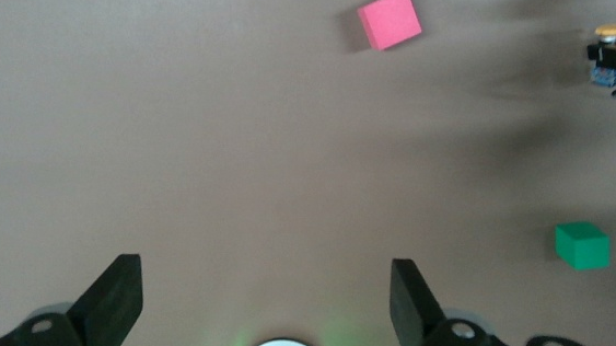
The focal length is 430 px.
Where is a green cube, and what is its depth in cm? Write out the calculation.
Position in the image: (582, 245)
Edges: (583, 222), (583, 268)
Size in the image = 268 - 222 = 46 px
Actual size ≈ 7.0 cm
Distance from the camera = focal length × actual size / size in the image = 430 × 7.0 / 46 = 65.4 cm
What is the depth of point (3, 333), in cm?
73.7
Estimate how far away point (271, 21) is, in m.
0.606
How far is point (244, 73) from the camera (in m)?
0.624
